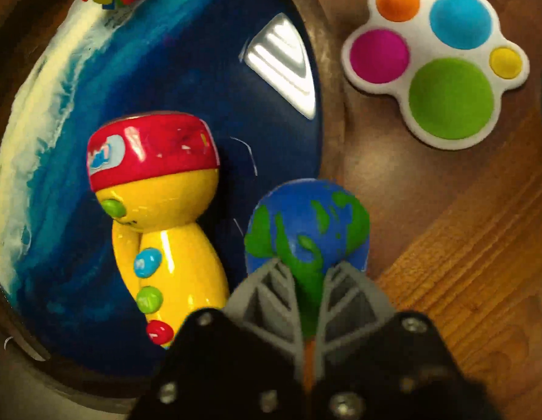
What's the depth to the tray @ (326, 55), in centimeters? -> 17
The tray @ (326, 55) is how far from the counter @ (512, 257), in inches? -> 7
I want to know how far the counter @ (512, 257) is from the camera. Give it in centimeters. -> 18
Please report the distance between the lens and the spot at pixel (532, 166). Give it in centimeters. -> 18
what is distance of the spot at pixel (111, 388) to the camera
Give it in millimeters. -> 232
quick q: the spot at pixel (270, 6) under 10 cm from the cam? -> No
